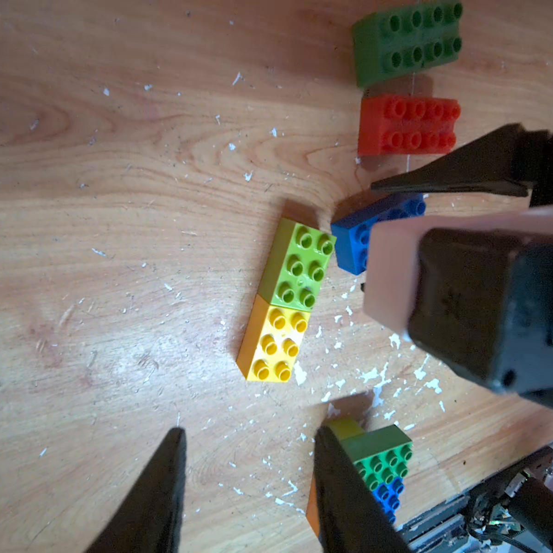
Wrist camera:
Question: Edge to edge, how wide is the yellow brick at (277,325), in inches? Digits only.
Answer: 1.4

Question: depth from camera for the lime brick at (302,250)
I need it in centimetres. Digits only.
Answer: 18.4

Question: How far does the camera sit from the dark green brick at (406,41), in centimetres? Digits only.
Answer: 17.3

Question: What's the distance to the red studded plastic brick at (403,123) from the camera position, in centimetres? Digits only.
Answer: 18.9

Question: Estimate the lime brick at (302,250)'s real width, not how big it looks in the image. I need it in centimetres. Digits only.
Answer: 3.6

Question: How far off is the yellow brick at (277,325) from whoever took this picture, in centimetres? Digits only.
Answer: 18.9

